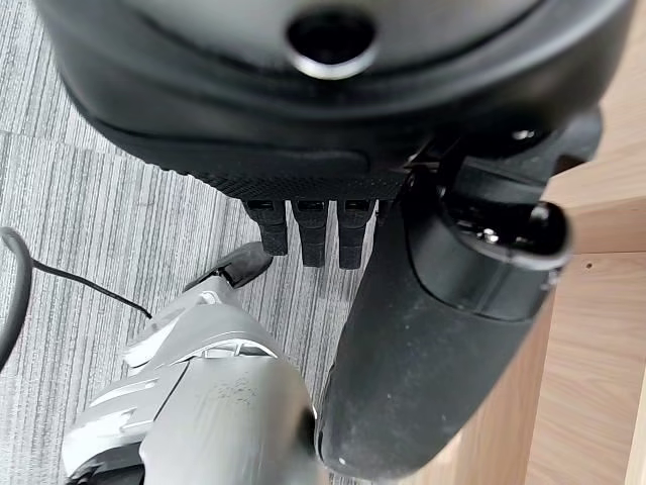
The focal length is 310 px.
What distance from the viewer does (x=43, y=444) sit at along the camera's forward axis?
0.53 meters

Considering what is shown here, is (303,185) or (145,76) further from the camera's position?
(303,185)

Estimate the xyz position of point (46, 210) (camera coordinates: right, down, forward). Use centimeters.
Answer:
(-50.8, -7.7, 52.7)

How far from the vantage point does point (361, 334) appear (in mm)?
74

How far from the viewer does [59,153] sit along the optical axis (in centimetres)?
53.0

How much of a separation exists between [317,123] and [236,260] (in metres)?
0.56

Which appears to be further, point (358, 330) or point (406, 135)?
point (358, 330)

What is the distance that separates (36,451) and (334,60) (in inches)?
31.92

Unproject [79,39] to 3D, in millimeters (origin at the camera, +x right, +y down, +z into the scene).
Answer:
(-37, -30, 42)

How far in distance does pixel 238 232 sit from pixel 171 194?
14.1cm

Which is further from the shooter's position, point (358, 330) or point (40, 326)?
point (40, 326)

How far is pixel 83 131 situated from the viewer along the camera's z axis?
0.54 metres

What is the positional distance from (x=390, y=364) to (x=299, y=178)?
50 millimetres

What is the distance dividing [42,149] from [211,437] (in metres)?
0.67

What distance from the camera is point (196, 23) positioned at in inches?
1.65

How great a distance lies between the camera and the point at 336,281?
27.43 inches

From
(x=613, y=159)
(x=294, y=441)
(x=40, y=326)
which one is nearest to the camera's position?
(x=294, y=441)

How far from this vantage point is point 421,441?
0.07 m

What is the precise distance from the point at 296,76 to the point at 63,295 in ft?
2.28

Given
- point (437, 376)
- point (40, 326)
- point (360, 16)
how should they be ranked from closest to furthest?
point (360, 16), point (437, 376), point (40, 326)

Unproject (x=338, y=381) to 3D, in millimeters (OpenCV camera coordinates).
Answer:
(0, 35, 84)

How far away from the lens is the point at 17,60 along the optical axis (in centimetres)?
50.5

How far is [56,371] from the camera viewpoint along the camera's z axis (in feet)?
1.76
